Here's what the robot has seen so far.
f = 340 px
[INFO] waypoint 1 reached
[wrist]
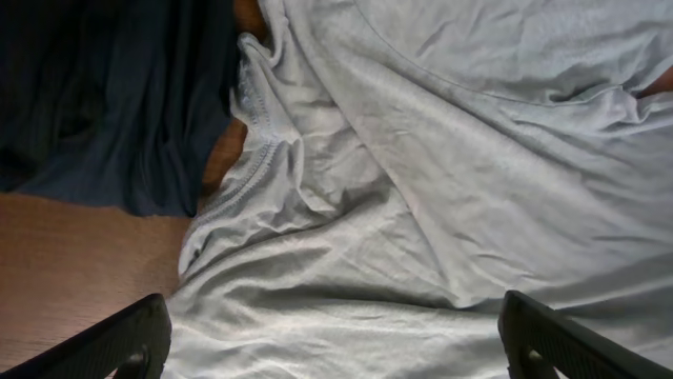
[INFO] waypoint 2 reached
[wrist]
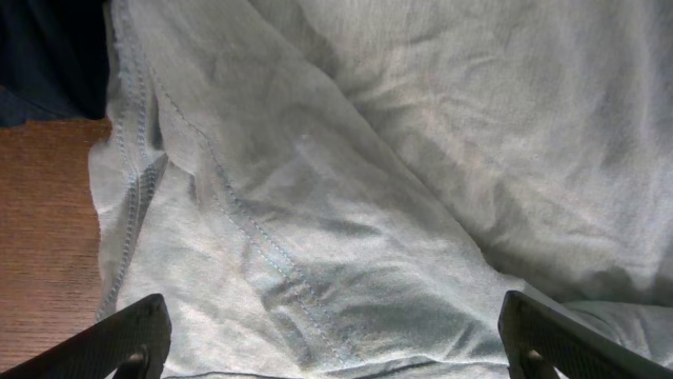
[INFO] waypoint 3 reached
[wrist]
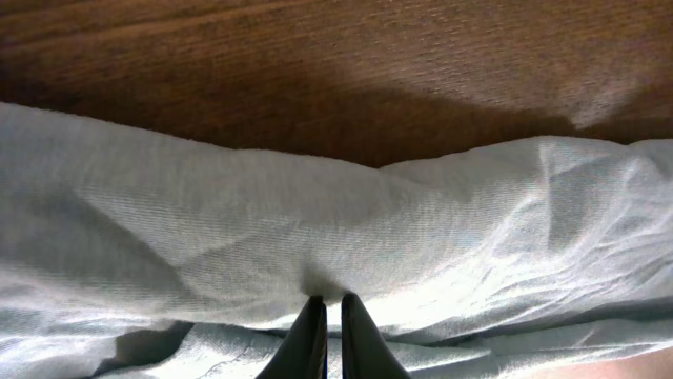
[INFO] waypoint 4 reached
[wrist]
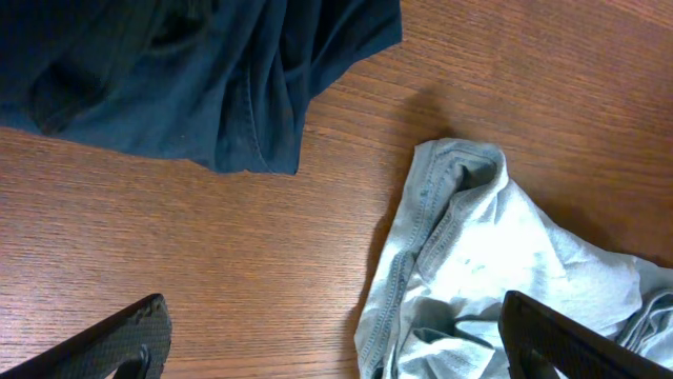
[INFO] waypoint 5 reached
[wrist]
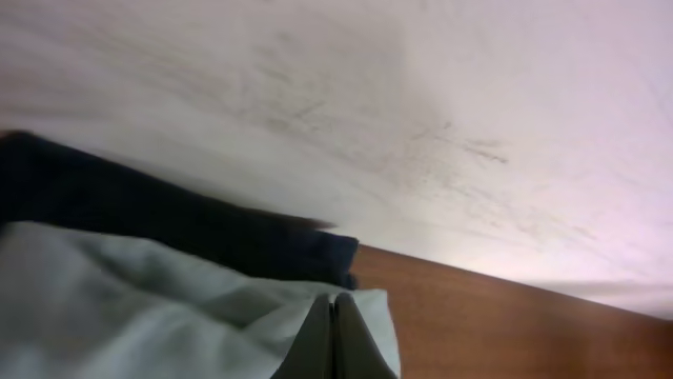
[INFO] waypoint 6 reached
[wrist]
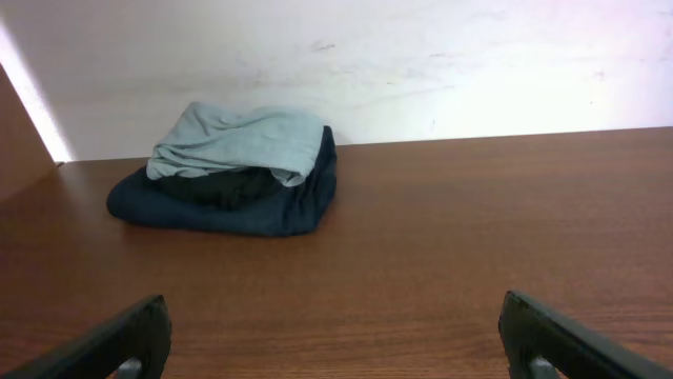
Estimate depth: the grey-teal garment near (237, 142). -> around 43.8 centimetres
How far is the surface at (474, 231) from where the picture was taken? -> around 38.5 centimetres
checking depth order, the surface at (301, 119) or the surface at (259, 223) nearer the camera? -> the surface at (259, 223)
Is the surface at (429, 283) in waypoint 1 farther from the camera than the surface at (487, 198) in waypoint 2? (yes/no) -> yes
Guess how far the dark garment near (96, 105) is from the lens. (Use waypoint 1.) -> around 17.6 centimetres
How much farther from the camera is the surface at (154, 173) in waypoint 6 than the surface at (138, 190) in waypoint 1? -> 22.3 centimetres
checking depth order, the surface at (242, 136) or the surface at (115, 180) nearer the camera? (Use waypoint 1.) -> the surface at (115, 180)
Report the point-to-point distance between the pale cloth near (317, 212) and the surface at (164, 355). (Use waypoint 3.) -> around 7.6 centimetres
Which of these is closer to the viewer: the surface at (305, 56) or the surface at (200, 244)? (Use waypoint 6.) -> the surface at (200, 244)
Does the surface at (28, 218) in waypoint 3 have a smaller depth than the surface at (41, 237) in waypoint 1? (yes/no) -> yes
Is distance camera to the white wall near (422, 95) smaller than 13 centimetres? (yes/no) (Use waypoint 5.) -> no
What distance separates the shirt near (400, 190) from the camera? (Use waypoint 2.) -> around 12.8 centimetres
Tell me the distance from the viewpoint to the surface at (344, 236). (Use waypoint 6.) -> around 39.6 centimetres
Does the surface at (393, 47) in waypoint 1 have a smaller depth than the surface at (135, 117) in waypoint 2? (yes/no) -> no
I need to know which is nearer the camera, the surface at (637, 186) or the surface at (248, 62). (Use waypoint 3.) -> the surface at (248, 62)
